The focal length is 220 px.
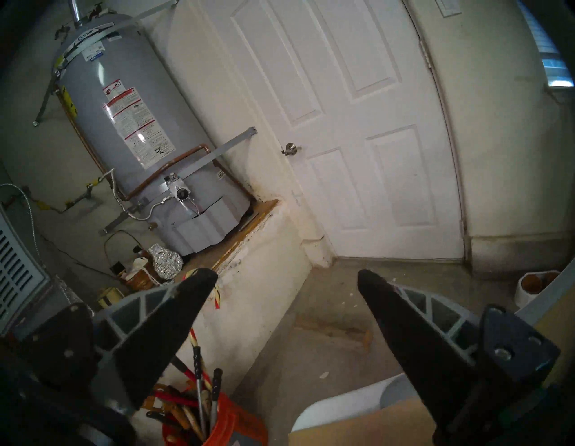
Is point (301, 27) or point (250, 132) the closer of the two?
point (301, 27)

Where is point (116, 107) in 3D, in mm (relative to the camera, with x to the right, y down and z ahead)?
(-835, -560, 921)

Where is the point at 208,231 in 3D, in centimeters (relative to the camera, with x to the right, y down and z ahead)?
(-41.8, 5.2, 115.2)

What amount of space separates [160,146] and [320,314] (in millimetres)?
1288

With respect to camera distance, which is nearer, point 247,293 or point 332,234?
point 247,293

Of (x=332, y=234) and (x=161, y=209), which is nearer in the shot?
(x=161, y=209)

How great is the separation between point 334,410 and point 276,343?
1.165m

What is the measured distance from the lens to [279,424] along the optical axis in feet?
2.833

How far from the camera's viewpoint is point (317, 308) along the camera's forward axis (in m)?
1.335

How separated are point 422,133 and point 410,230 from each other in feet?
1.736

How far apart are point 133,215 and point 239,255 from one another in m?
0.653

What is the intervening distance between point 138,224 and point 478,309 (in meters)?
1.865

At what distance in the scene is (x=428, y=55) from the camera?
0.626 meters

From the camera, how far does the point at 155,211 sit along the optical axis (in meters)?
1.119

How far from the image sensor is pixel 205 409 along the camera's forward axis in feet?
2.237

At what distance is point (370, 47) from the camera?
0.721 meters

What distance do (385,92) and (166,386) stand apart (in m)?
1.480

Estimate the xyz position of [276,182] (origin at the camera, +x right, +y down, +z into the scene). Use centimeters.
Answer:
(-6.1, -25.3, 140.1)

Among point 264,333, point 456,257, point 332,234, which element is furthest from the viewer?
point 332,234

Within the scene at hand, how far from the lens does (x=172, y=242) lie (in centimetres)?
121.5

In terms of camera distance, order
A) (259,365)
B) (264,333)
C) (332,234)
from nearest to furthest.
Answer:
(259,365) → (264,333) → (332,234)

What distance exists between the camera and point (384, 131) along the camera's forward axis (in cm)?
90.1

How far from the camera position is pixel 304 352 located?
1.130m
